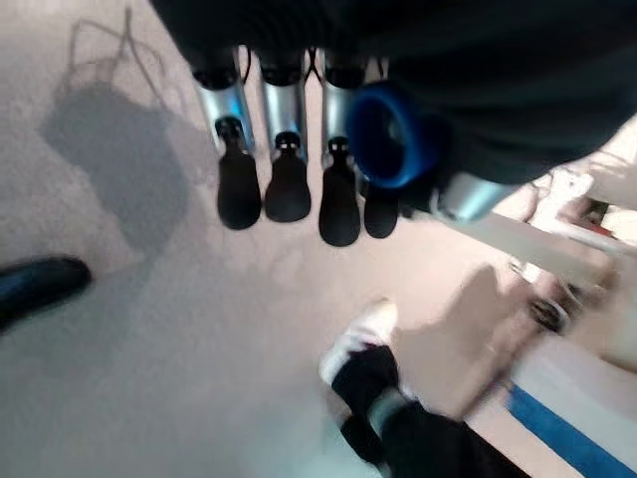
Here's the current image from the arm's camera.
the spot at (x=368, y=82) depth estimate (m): 0.104
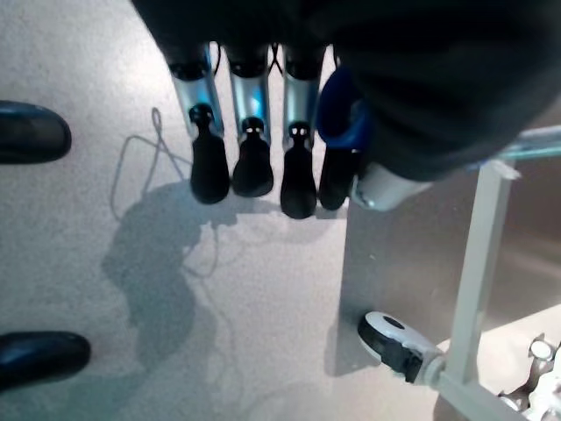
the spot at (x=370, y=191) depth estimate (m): 0.106
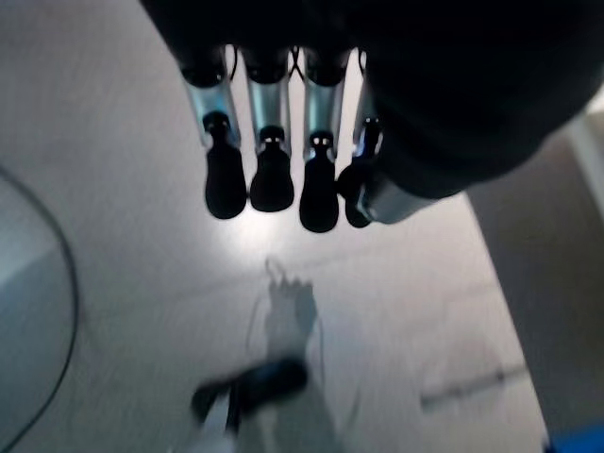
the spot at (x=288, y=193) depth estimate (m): 0.129
